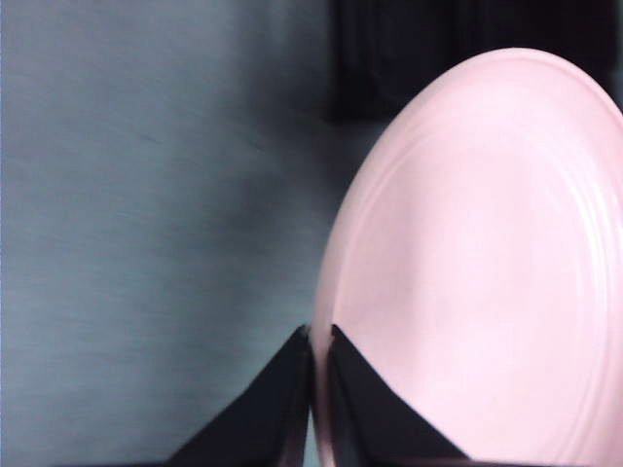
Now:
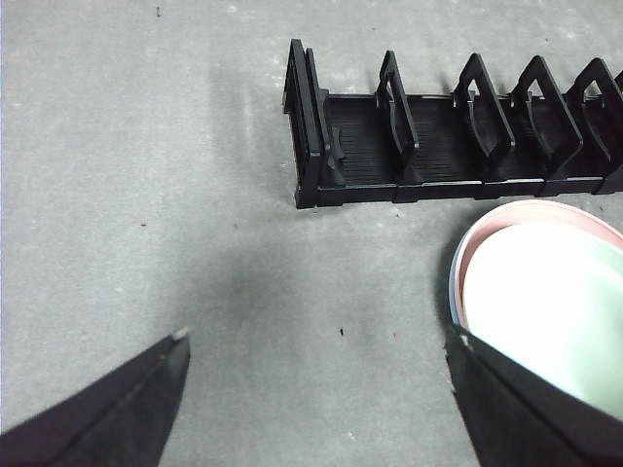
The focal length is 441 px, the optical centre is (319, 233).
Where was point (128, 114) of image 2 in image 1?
out of view
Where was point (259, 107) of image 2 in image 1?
out of view
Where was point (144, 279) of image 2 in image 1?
[148, 206]
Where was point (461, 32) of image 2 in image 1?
out of view
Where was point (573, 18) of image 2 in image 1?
out of view
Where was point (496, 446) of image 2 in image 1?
on the gripper
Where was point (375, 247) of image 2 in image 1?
hidden
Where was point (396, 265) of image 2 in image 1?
hidden
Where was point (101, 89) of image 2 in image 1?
out of view
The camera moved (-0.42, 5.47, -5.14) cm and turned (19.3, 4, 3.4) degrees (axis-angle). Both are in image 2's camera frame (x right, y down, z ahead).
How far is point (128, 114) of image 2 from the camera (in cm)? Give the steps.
Match in image 1: out of view, so can't triangulate
Estimated depth ≈ 40.2 cm
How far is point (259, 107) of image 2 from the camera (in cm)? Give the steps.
Match in image 1: out of view, so can't triangulate
Estimated depth ≈ 42.9 cm
